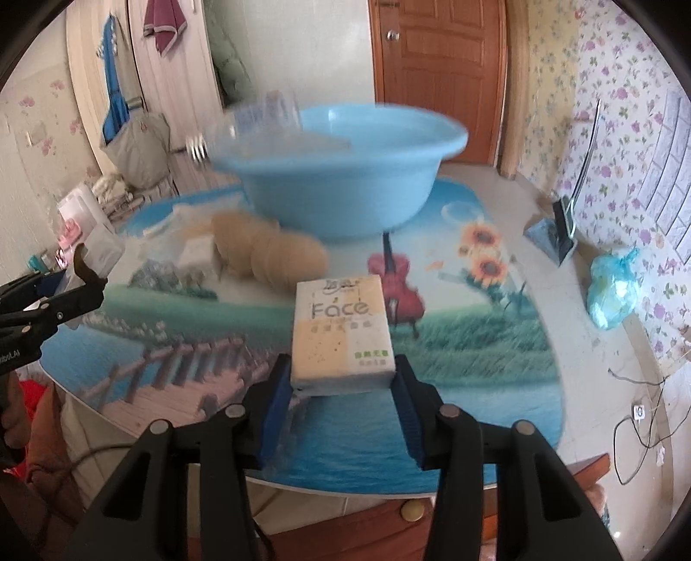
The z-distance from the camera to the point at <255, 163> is 147 millimetres.
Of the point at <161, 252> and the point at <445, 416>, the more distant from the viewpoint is the point at <161, 252>.
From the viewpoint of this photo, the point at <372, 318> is 115 millimetres away.
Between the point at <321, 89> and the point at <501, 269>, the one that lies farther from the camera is the point at <321, 89>.
